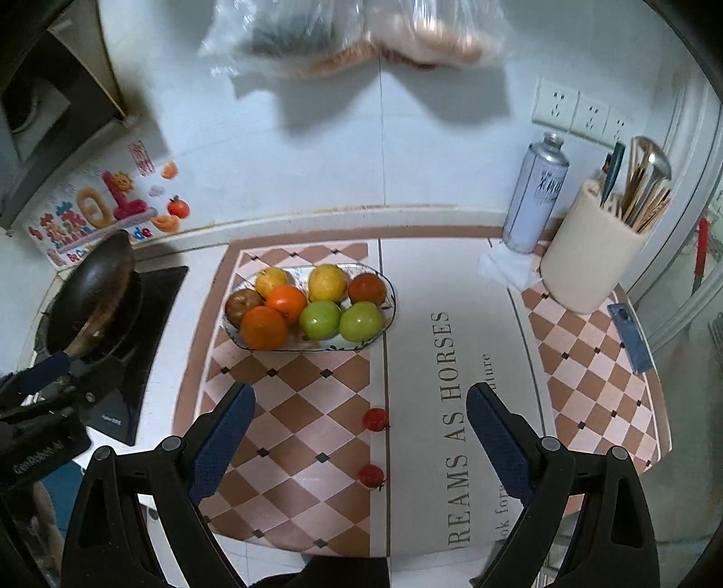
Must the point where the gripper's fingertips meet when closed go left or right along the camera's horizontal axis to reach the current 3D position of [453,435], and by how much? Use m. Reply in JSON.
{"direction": "right", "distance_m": 0.123}

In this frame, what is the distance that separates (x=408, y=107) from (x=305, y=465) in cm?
54.3

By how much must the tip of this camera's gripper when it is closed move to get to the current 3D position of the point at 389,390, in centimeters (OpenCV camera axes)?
(4.0, 7.7, 24.2)

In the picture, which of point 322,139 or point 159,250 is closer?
point 322,139

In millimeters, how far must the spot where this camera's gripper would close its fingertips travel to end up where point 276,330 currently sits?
258

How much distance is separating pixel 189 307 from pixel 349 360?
0.342 m

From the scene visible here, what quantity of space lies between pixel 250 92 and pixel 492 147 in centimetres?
42.3

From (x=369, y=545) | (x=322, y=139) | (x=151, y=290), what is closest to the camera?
(x=369, y=545)

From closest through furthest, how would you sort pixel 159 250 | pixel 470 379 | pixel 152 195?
pixel 470 379 < pixel 152 195 < pixel 159 250

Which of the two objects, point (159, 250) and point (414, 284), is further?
point (159, 250)

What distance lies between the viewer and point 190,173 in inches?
16.95

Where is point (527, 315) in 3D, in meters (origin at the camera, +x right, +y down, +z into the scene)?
(0.287, 0.014, 0.417)

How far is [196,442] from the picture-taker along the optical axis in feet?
0.222

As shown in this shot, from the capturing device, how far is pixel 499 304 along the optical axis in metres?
0.433

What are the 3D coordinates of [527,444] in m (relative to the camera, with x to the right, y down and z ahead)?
(0.051, 0.042, 0.066)

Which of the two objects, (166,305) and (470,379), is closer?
(470,379)

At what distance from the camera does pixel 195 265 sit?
0.551 m

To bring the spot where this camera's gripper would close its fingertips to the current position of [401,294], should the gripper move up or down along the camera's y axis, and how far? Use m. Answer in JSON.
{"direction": "up", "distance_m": 0.058}

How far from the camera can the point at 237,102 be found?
0.331 metres

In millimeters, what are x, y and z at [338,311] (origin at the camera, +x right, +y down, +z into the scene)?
(-30, 6, 394)

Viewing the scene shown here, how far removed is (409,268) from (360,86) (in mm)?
325

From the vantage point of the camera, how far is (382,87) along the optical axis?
328 mm

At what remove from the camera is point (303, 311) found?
0.389m

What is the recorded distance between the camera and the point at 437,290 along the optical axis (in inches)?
18.10

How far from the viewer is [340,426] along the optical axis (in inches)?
13.65

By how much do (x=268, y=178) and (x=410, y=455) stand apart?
0.514m

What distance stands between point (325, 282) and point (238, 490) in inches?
12.86
